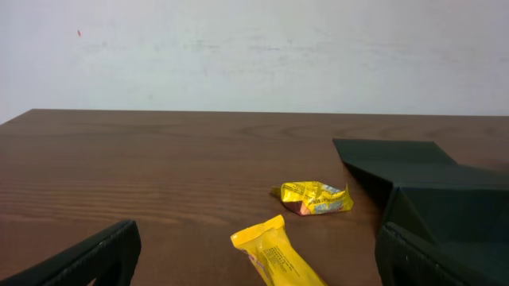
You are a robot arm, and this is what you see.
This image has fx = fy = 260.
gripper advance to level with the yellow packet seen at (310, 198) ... 195 mm
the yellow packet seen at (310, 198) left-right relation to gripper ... right
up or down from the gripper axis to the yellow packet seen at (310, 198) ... down
